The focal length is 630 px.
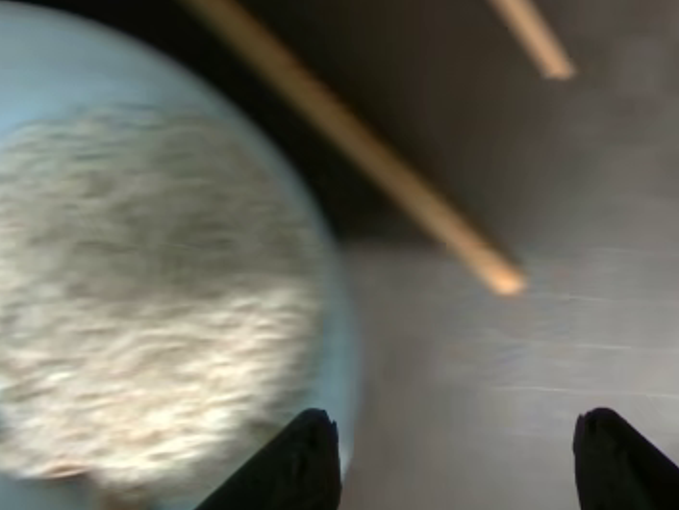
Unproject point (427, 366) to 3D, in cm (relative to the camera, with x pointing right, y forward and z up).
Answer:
(2.3, 15.9, -2.8)

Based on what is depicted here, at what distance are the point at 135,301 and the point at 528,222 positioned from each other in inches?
3.61

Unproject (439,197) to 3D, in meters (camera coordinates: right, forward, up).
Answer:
(0.024, 0.147, 0.014)

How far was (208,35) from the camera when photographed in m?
0.147

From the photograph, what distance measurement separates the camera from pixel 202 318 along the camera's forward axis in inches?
5.85

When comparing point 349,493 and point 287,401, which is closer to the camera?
point 287,401

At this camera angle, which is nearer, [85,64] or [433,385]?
[85,64]

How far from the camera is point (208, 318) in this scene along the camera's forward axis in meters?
0.149

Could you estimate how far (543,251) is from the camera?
146 mm

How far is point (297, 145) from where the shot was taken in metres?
0.150

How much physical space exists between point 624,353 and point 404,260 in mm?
60

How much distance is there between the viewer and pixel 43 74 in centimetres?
13.7

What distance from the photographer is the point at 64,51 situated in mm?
133

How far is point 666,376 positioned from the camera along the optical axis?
0.488ft

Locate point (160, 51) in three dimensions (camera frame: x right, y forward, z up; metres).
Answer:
(-0.040, 0.150, 0.047)

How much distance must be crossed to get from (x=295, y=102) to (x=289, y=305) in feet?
0.151

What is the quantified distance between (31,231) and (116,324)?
2.8 centimetres

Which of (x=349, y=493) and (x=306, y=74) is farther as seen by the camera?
(x=349, y=493)

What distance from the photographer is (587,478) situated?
74 millimetres

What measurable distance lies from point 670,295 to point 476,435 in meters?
0.061

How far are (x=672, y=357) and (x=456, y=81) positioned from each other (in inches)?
3.44
